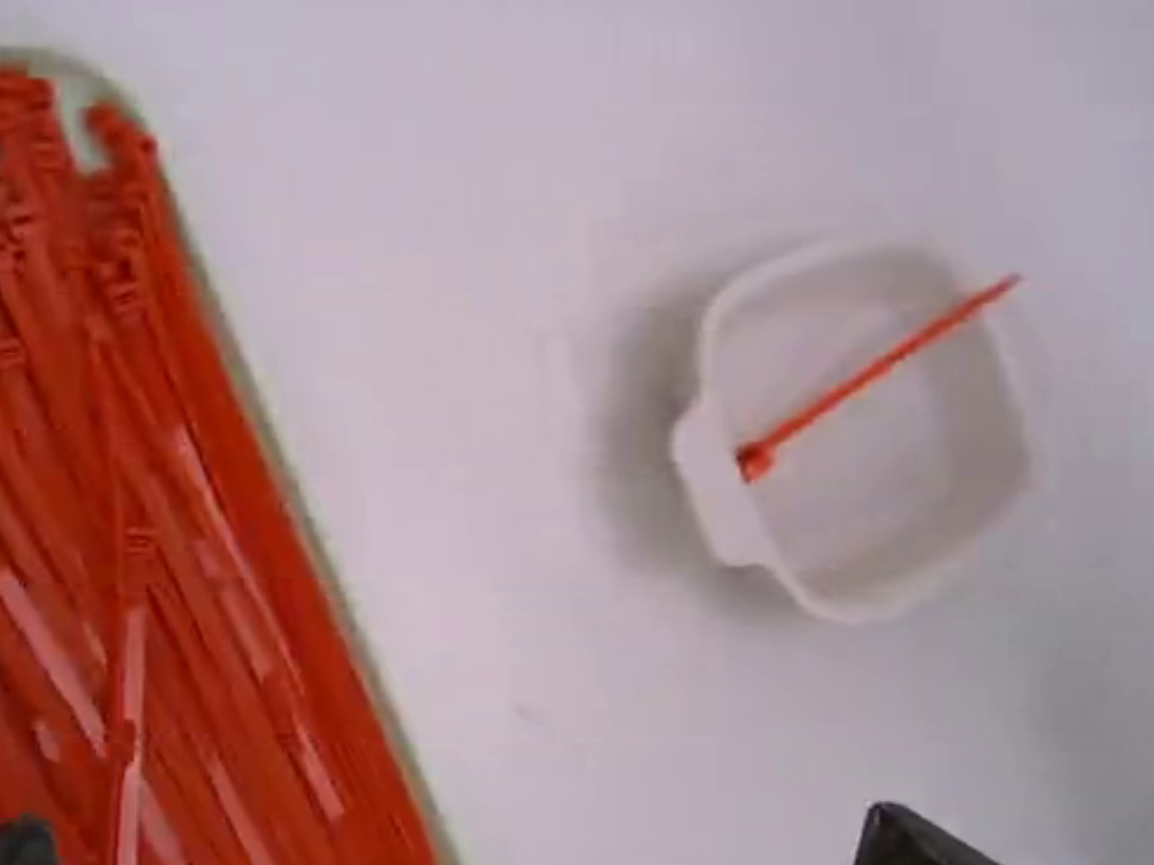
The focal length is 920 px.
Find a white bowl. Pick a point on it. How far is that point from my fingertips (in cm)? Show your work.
Where the fingertips would meet: pixel (459, 859), depth ≈ 9.5 cm
White bowl: pixel (887, 492), depth ≈ 42.4 cm
Ahead = object depth - fingertip depth = 42.4 - 9.5 = 32.9 cm
Right of the fingertips ≈ 20.0 cm
Down from the fingertips ≈ -5.0 cm
Total distance = √(ahead² + right² + down²) = √(32.9² + 20.0² + (-5.0)²) = 38.8 cm
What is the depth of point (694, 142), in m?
0.408
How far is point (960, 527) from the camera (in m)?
0.419
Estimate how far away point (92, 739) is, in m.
0.247
